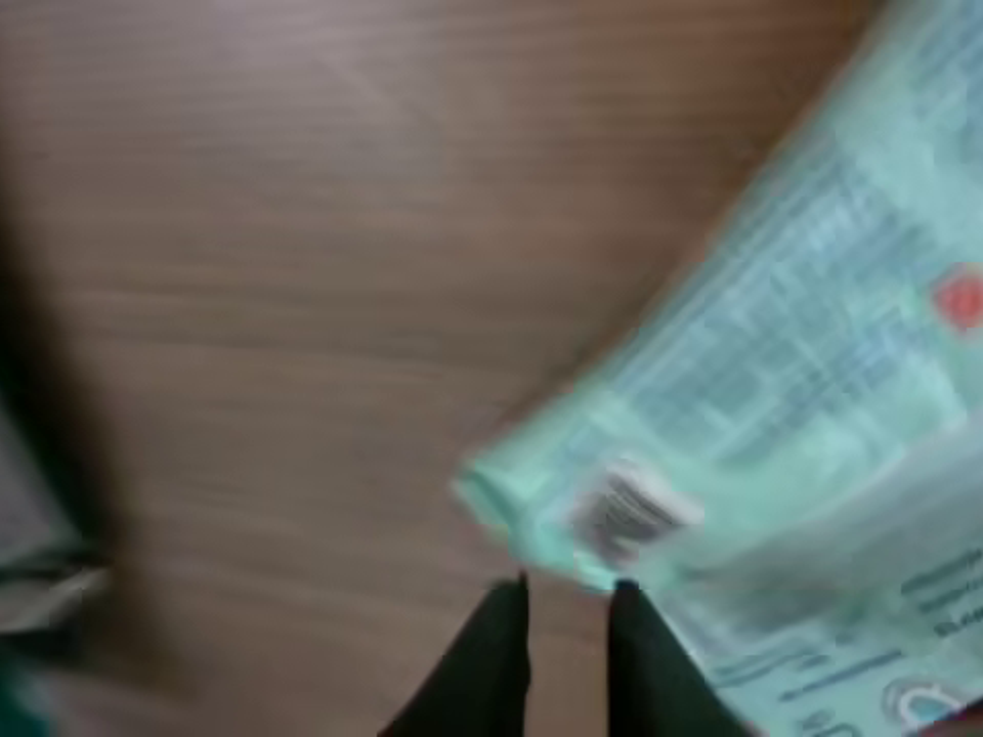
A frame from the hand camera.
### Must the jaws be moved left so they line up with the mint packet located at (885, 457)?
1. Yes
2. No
2

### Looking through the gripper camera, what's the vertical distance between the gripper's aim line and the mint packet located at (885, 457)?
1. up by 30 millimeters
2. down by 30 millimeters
1

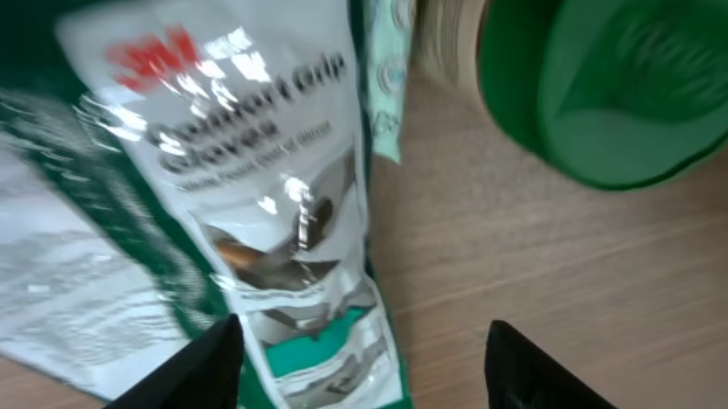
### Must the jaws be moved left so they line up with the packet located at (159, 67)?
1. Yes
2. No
1

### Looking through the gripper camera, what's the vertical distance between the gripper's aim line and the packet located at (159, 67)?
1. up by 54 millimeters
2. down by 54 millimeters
1

